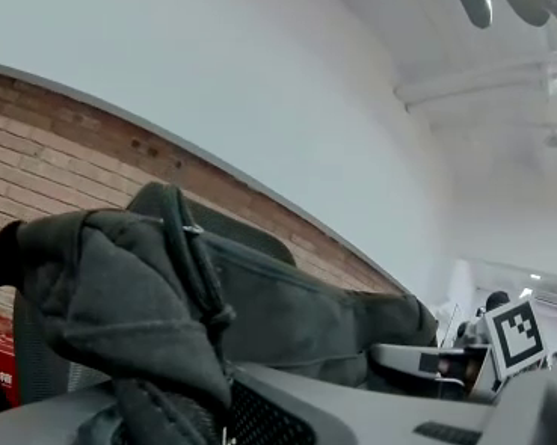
Operator: How far is the spot at (x=370, y=109) from me, looking through this camera? Answer in mm. Tell me briefly.
Robot: Depth: 1467 millimetres.
Operator: the spot at (x=200, y=44) further than 430 millimetres from cam
Robot: yes
Operator: distance camera the spot at (x=2, y=207)
Answer in mm. Tell me briefly.
Robot: Around 414 millimetres.
Operator: What distance separates the spot at (x=391, y=154) from the camera? Answer in mm. Tell me briefly.
Robot: Close to 1653 millimetres.
Operator: At what distance from the camera does the spot at (x=379, y=181) appear? Answer in mm. Tell me briefly.
Robot: I'd estimate 1550 millimetres.
Operator: How far off is the spot at (x=266, y=219) from whoever took this picture? Answer in mm. Tell me briefly.
Robot: 1124 millimetres.
